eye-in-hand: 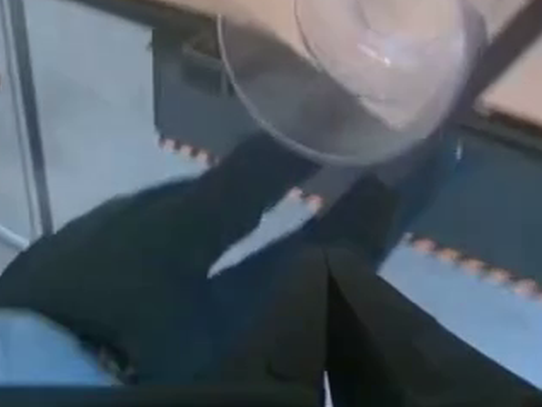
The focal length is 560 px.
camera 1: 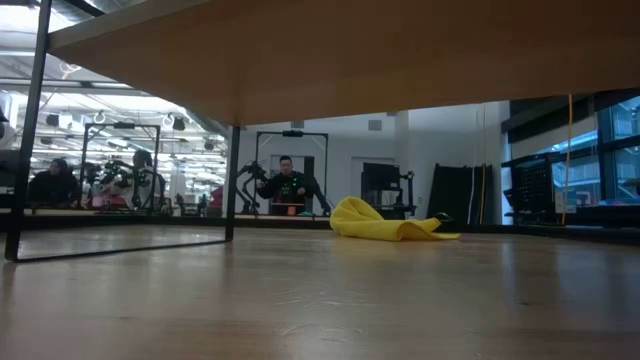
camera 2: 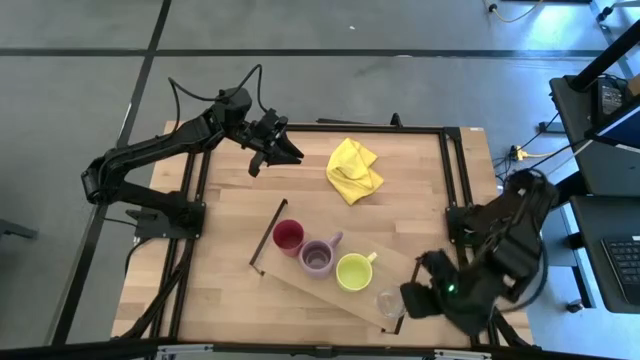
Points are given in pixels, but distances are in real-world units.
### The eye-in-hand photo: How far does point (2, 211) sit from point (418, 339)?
Roughly 251.5 cm in a straight line.

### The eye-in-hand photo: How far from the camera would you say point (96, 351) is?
It's roughly 58.6 cm from the lens.

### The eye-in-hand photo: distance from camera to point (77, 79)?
Its depth is about 170.5 cm.

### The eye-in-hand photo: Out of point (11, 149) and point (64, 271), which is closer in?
Point (64, 271) is closer to the camera.

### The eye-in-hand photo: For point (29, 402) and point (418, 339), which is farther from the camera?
I'd go with point (418, 339).

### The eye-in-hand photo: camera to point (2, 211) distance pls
231.4 cm or so.

